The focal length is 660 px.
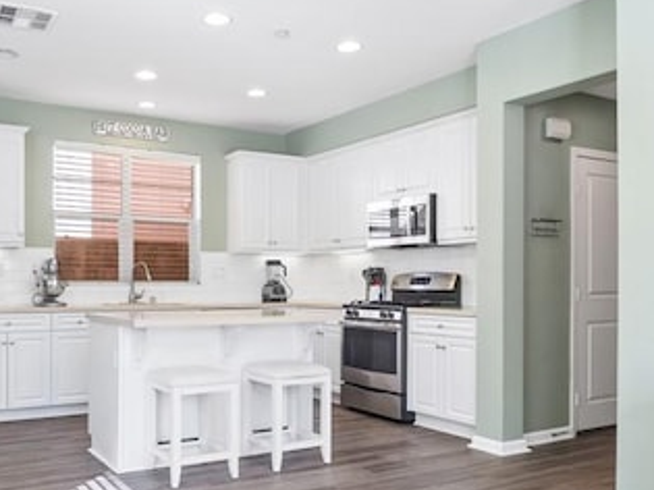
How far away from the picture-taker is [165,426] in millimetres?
4055

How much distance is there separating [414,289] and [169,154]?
285 centimetres

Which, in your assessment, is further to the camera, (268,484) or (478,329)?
(478,329)

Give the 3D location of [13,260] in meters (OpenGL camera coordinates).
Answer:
(-2.91, -0.14, -5.71)

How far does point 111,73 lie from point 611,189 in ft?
13.5

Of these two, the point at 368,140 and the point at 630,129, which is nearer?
the point at 630,129

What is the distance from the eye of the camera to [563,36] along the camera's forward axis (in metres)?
4.34

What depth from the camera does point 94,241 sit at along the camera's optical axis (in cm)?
623

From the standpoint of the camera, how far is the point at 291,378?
3966 mm

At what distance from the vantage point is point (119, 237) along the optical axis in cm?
639

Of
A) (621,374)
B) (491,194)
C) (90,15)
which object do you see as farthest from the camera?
(491,194)

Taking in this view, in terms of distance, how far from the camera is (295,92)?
19.7ft

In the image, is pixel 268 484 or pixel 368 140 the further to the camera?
pixel 368 140

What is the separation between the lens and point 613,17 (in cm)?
406

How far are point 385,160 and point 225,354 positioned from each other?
2668 mm

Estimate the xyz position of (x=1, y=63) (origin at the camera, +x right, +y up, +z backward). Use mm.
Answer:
(-2491, 1386, -4802)

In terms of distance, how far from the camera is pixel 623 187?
11.1 ft

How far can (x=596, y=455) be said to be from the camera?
184 inches

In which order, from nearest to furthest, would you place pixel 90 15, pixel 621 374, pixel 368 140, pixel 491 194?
pixel 621 374, pixel 90 15, pixel 491 194, pixel 368 140

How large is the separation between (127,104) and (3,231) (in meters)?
1.68

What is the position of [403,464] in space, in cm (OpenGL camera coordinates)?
(47, -141, -423)

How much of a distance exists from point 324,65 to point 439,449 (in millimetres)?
2996

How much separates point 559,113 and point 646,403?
2644 millimetres
